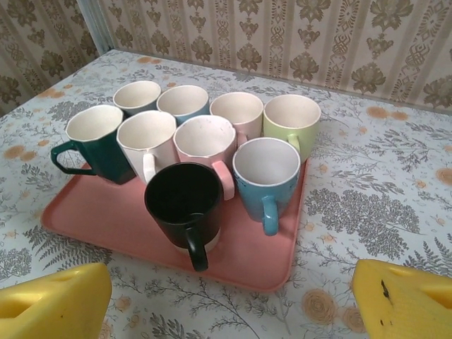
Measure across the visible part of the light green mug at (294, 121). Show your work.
True size ≈ 8.8 cm
Opposite edges: (266, 103), (316, 136)
Size in the image = √((316 − 266)² + (136 − 103)²) = 60 px
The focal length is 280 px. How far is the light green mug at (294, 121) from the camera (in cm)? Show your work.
Distance from the camera = focal length × true size / size in the image = 280 × 8.8 / 60 = 41.1 cm
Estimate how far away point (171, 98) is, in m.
0.459
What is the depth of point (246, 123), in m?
0.388
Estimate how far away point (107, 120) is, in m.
0.429
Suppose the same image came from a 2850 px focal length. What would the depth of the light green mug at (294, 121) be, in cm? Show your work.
Distance from the camera = focal length × true size / size in the image = 2850 × 8.8 / 60 = 418.0 cm
